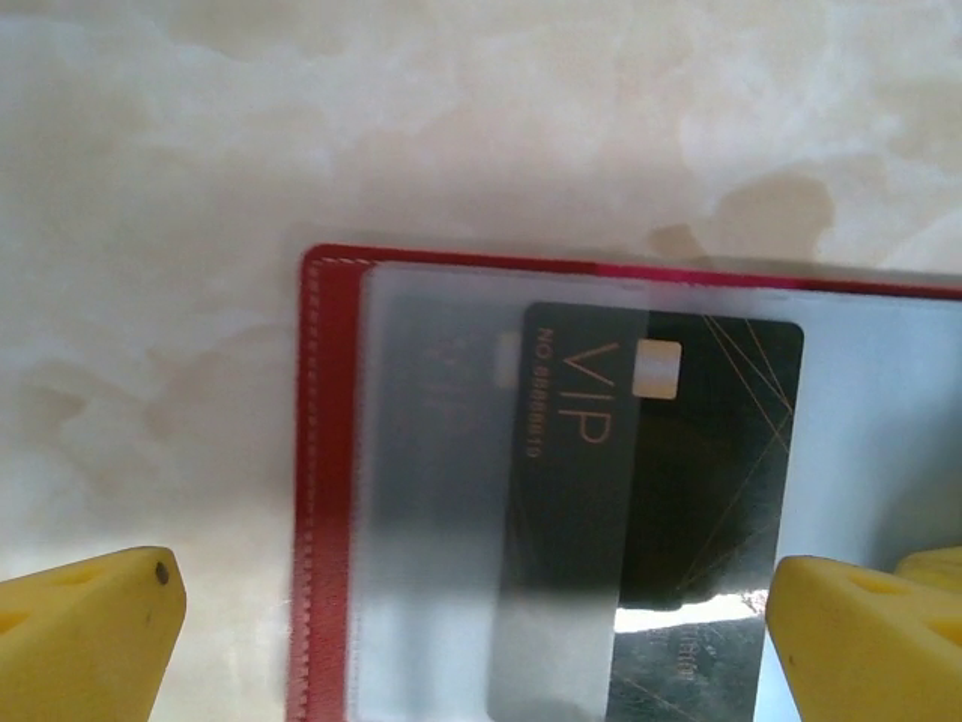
To be level with the red card holder at <323, 498>, the gripper must still advance 0.029 m.
Measured left/right from the fingertips, the black credit card at <662, 453> sits 0.038 m right.
I need to move sideways to line up with the red card holder at <323, 498>, and the move is 0.032 m left.
Looking through the camera, the black credit card at <662, 453> is about 0.120 m away.
